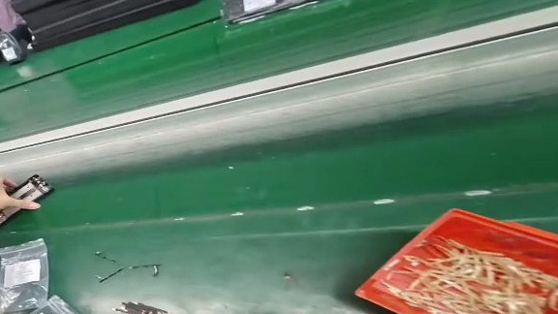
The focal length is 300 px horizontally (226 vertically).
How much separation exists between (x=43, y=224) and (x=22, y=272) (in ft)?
0.41

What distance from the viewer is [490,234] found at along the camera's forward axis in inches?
17.49

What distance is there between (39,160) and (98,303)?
1.393 ft

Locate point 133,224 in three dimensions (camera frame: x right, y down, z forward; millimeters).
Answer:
(-185, 122, 425)

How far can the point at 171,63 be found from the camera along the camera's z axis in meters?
0.73

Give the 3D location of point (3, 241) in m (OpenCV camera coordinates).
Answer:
(-0.433, 0.174, 0.379)

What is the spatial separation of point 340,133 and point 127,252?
375 millimetres

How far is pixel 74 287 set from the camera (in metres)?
0.34

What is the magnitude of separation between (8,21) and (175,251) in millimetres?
1228

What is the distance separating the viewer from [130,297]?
13.60 inches

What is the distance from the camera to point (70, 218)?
428 mm

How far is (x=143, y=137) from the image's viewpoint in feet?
1.87

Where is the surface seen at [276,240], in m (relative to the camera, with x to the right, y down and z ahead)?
(0.009, 0.136, 0.430)

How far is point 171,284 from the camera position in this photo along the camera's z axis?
1.211ft

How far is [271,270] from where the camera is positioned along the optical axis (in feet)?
1.32

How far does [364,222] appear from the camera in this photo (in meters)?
0.46
